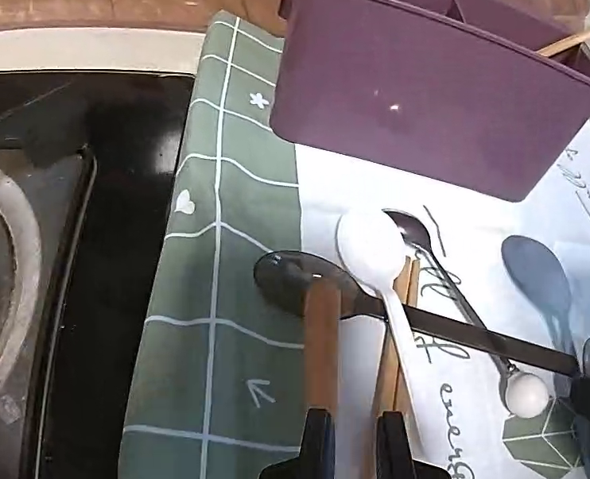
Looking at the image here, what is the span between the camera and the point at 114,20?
1.130 ft

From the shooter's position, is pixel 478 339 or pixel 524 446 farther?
pixel 478 339

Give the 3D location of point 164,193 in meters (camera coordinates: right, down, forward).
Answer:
(-0.067, -0.024, 0.246)

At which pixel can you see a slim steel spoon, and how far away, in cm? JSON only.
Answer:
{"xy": [410, 233], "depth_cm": 26.4}

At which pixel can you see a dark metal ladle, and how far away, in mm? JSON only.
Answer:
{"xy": [295, 276], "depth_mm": 228}

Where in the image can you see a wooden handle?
(323,345)

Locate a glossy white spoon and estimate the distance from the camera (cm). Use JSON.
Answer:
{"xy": [374, 249], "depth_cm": 25.2}

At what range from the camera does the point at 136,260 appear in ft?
0.717

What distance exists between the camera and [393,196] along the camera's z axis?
28.2 cm

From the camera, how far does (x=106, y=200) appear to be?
0.777 feet

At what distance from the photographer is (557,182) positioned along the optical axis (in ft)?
1.091

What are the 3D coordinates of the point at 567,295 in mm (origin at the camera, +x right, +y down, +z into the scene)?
(163, 31, 260)

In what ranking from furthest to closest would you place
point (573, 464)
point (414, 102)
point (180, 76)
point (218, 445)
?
point (180, 76), point (414, 102), point (573, 464), point (218, 445)

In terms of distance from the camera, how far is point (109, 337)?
193 mm

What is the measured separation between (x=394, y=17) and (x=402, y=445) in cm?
20.1

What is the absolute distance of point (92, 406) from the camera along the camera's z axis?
0.173 metres

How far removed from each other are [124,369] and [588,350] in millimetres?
222

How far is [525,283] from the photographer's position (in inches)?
10.18

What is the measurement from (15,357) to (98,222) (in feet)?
0.261

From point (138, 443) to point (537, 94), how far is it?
0.257m

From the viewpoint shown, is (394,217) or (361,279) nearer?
(361,279)
